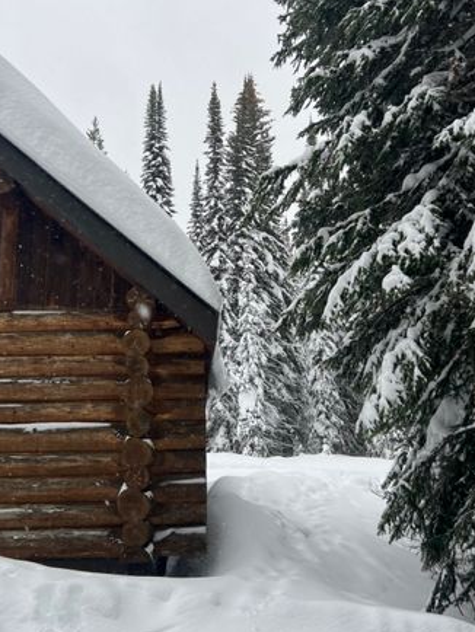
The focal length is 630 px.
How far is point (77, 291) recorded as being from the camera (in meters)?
7.18

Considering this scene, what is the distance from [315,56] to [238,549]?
6.33 meters

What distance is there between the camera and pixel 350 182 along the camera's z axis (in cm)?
657

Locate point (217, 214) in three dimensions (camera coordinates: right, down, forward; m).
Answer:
(-0.89, -4.61, 28.46)

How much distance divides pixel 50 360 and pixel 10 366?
435mm

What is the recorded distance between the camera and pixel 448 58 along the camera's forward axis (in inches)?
247

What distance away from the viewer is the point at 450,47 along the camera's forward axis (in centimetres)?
618

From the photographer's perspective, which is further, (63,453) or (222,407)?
(222,407)

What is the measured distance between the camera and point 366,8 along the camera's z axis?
243 inches

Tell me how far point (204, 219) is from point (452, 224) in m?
24.4

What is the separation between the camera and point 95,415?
699 centimetres

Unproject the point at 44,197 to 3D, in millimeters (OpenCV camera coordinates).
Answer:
(-2071, -1273, 6675)

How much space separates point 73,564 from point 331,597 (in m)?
2.74

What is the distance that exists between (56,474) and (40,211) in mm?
2909

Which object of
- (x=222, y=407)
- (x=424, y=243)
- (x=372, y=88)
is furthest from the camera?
(x=222, y=407)

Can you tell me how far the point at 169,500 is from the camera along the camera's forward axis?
22.8ft

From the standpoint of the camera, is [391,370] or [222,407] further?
[222,407]

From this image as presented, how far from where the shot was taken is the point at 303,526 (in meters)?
9.53

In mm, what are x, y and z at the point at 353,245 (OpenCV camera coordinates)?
(1206, -739, 6564)

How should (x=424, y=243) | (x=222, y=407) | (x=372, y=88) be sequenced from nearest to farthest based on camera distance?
1. (x=424, y=243)
2. (x=372, y=88)
3. (x=222, y=407)

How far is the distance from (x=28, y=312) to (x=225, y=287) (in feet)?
63.9

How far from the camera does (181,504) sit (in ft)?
22.9
